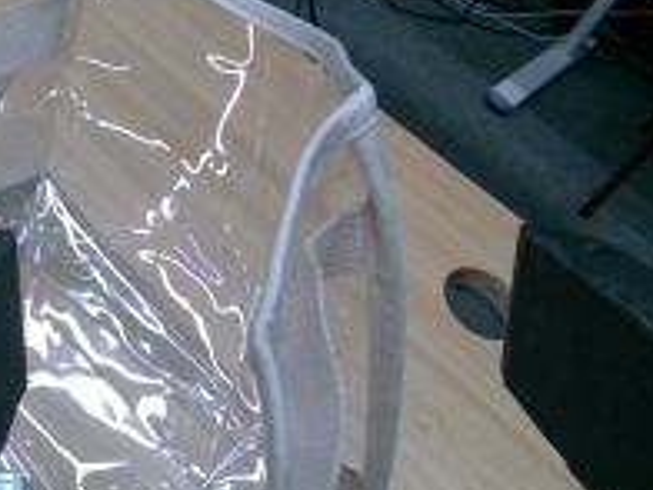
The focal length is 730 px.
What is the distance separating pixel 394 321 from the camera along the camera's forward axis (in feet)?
0.767

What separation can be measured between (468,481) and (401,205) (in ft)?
0.556

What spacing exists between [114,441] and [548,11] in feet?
6.167

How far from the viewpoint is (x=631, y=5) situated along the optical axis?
1.876 metres

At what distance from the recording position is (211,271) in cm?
37.9

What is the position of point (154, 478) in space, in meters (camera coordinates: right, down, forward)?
(-0.074, 0.100, 0.307)

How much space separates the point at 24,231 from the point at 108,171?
0.063 m

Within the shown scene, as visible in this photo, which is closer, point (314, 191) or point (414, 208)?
point (314, 191)

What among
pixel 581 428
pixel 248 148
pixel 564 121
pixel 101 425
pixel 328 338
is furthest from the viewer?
pixel 564 121

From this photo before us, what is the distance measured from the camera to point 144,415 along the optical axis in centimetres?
32.1

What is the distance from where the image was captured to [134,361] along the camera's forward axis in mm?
333

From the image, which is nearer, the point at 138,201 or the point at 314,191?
the point at 314,191

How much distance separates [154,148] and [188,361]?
136mm

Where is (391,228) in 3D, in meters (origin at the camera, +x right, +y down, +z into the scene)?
(0.017, -0.005, 0.214)

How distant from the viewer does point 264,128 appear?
1.496 feet

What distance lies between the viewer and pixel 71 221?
363 millimetres

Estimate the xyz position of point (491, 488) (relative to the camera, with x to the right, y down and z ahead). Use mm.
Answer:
(77, 117, 371)

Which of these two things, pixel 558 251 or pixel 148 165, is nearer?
pixel 558 251

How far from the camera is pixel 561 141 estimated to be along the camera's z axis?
167.8cm

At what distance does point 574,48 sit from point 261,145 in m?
1.569

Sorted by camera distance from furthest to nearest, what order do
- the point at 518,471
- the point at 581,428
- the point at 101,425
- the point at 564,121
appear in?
the point at 564,121 > the point at 518,471 > the point at 101,425 > the point at 581,428

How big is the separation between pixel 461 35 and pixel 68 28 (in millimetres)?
1628

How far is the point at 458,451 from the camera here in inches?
14.79
